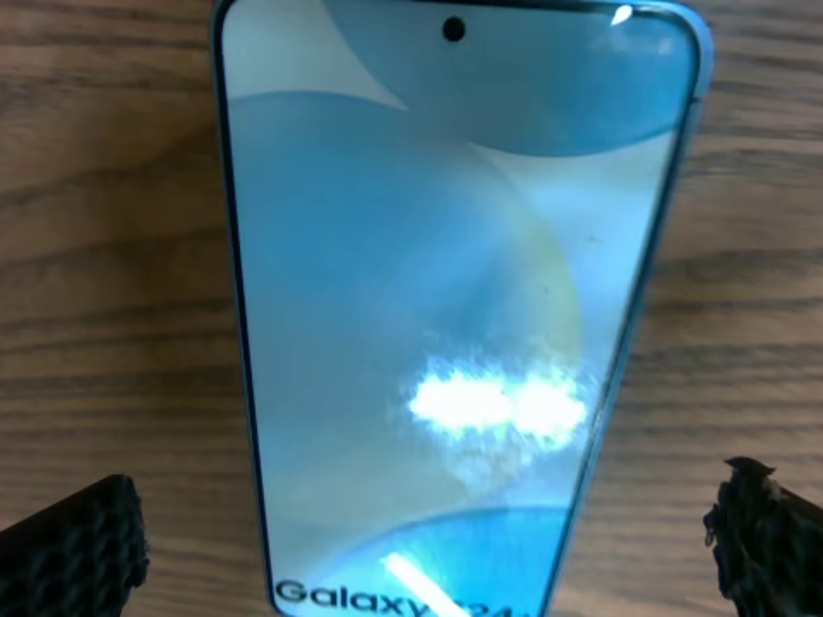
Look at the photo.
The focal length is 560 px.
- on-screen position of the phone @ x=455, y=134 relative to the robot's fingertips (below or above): above
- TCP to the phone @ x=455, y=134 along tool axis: 2.2 centimeters
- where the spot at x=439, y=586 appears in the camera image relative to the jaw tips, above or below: below
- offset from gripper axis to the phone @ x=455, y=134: 0.8 centimeters to the right; 5.8 centimeters up
